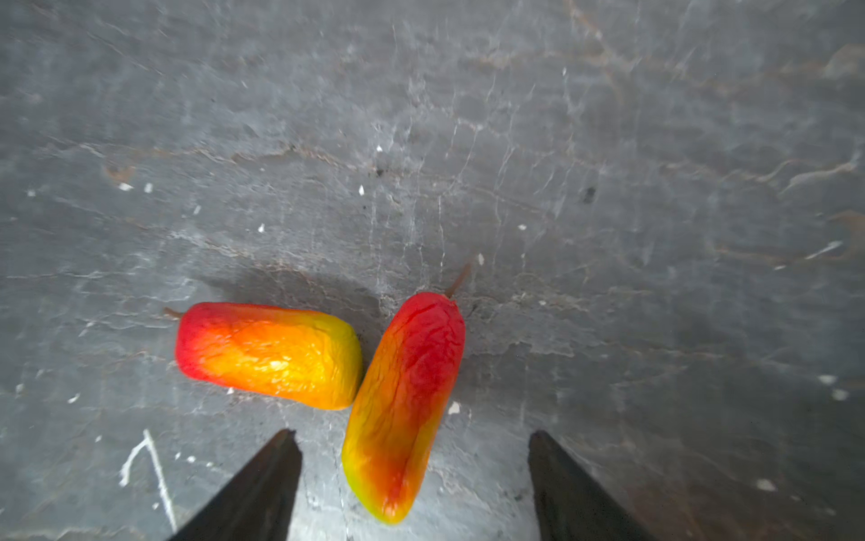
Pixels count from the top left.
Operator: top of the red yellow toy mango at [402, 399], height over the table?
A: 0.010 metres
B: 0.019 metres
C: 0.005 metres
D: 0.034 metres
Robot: D
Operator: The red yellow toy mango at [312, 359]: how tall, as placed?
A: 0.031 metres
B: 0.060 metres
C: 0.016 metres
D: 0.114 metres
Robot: A
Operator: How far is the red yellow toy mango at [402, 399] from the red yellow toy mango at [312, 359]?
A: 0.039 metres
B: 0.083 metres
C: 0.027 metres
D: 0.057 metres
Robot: A
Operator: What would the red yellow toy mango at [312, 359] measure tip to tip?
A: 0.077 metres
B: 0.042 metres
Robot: A
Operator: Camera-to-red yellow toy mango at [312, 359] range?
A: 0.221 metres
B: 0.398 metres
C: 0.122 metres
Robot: C
